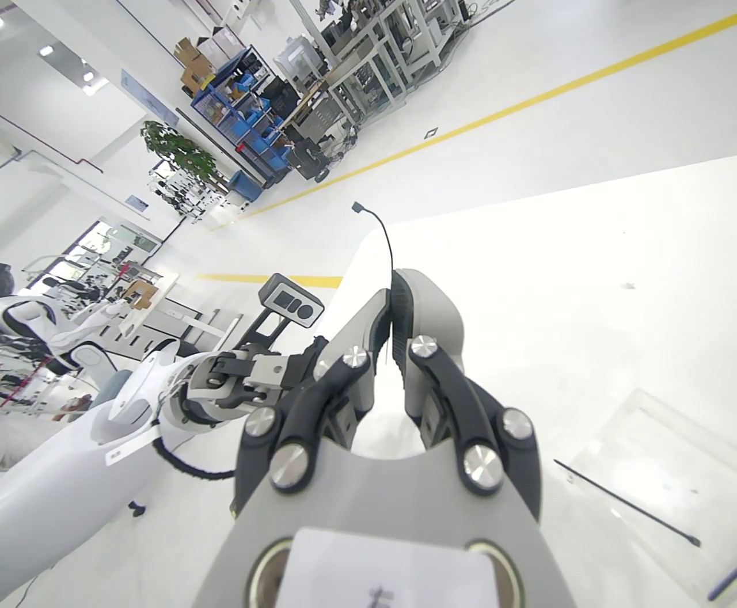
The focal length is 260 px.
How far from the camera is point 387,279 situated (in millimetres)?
544

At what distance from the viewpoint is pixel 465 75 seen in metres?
2.732

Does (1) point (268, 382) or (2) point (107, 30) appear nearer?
(1) point (268, 382)

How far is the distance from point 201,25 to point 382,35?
363.6 cm

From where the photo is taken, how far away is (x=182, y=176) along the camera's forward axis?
17.010ft

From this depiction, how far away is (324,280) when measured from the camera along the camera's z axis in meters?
2.075

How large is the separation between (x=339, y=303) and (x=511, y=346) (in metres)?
0.376

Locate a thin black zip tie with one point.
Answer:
(385,236)

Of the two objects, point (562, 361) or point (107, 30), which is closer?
point (562, 361)

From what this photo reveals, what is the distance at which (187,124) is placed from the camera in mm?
4248

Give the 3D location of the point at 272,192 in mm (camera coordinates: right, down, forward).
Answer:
(-2204, -1723, 4765)

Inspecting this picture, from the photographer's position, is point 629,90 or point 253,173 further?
point 253,173

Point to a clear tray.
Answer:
[639, 437]

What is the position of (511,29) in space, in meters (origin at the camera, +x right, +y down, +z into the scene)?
(1.270, -2.698, 2.712)

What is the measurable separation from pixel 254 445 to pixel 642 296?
377mm

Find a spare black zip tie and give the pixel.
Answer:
(625, 501)

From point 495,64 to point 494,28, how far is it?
40.26 inches

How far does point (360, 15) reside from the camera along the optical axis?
3.240 m

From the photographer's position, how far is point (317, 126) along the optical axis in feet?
12.326

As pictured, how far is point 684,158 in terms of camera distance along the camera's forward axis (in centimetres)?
105.7
